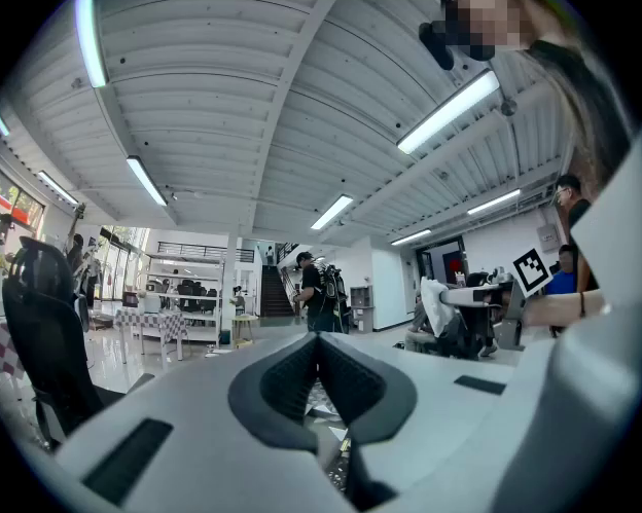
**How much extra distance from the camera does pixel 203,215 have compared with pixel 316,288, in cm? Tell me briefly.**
It's 124 cm deeper.

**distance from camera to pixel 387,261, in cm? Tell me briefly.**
Maybe 462 cm.

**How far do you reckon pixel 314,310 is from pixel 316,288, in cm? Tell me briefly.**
Roughly 27 cm.

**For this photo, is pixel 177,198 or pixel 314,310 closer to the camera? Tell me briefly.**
That would be pixel 314,310.

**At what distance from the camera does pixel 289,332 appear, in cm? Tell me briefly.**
Roughly 378 cm.

